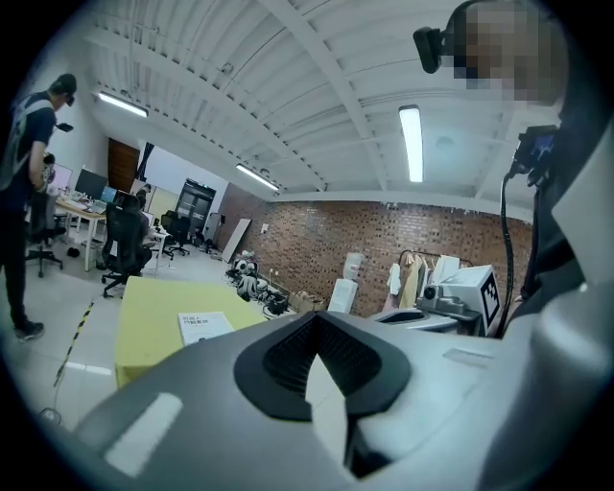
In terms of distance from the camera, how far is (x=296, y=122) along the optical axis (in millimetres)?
1812

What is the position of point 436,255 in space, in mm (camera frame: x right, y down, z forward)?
(1693, 174, 1617)

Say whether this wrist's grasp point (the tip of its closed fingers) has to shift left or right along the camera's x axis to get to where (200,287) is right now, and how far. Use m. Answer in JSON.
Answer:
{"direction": "left", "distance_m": 0.673}

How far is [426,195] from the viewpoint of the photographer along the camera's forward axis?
83.58 inches

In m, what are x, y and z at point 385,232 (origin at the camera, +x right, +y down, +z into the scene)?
(1.334, -0.187, 2.461)

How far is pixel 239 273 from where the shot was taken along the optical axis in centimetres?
341.2

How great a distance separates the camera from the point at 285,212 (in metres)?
4.15

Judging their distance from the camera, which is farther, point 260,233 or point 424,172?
point 260,233

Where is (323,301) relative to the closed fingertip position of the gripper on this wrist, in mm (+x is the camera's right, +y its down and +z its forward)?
(225, 1057, 2506)

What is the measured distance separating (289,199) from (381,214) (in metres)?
2.64

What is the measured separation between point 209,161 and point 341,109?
11.192ft

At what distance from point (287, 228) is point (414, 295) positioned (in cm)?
328.9

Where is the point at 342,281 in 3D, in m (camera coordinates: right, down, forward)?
(0.527, 0.667, 2.422)

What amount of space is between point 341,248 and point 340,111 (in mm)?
2327

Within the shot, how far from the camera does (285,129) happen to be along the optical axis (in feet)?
6.59

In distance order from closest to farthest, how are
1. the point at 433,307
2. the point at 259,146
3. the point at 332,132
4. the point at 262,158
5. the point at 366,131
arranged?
the point at 433,307 < the point at 366,131 < the point at 332,132 < the point at 259,146 < the point at 262,158

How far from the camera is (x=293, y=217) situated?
393.1 centimetres

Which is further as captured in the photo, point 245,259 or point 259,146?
point 245,259

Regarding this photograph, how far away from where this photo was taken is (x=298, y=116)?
169.2 cm

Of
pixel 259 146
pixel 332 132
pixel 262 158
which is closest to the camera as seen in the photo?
pixel 332 132

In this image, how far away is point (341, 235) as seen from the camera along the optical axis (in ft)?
9.77

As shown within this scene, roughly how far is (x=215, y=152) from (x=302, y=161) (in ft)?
7.45

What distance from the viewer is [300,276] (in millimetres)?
3323

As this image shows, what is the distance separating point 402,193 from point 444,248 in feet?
4.07

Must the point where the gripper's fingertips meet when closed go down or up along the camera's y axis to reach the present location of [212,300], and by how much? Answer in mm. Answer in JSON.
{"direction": "down", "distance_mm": 247}

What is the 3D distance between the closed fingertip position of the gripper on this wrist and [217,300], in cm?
78.5

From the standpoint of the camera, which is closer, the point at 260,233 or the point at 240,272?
the point at 240,272
